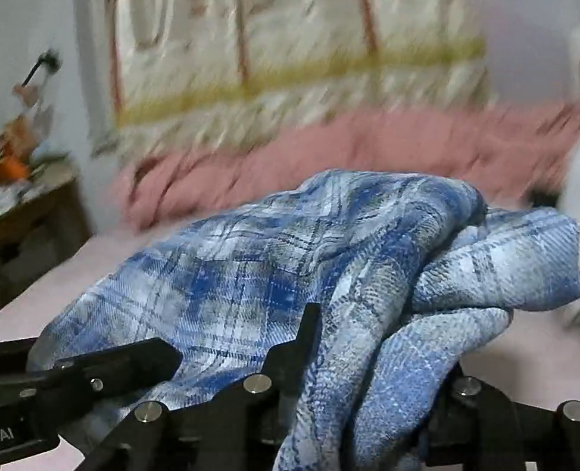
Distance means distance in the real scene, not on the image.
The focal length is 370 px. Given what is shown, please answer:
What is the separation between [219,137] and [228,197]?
0.41 meters

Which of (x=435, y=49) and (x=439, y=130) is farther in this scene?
(x=435, y=49)

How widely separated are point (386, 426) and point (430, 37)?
4.513ft

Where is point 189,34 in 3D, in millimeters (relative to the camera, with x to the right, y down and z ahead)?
(-444, -798, 1305)

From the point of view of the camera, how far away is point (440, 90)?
46.74 inches

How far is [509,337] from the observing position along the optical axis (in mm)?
358

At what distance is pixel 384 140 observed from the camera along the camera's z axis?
1016 millimetres

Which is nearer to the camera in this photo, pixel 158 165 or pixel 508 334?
pixel 508 334

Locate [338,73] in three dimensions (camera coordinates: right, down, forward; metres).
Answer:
(0.155, -0.568, 1.198)

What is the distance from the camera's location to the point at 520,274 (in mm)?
93

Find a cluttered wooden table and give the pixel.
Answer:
(5, 211)

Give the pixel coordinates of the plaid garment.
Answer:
(301,259)

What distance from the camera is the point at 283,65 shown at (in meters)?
1.22

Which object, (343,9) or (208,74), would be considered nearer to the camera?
(343,9)

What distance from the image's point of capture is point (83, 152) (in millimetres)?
1652

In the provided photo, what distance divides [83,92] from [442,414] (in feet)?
6.58

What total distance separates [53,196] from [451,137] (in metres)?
1.74

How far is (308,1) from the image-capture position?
1104 mm

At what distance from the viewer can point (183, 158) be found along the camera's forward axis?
1.26 meters
